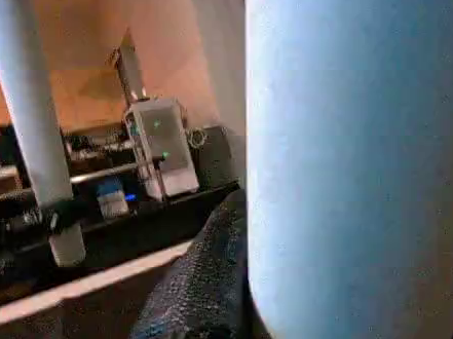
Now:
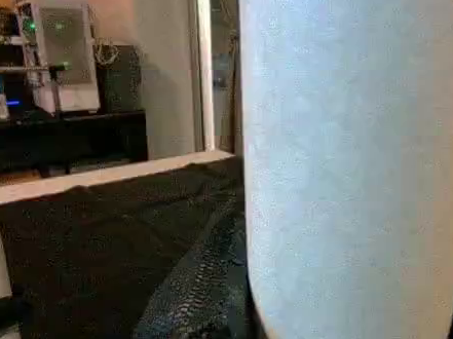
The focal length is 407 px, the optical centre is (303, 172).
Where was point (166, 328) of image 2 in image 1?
on the gripper
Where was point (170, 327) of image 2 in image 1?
on the gripper
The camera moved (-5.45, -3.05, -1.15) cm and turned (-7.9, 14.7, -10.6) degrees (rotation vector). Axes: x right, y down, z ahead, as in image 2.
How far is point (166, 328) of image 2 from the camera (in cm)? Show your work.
Same point in image 1: it moves with the camera, so can't triangulate
Depth ≈ 6.4 cm
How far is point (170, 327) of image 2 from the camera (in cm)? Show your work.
Same point in image 1: it moves with the camera, so can't triangulate
Depth ≈ 6.3 cm
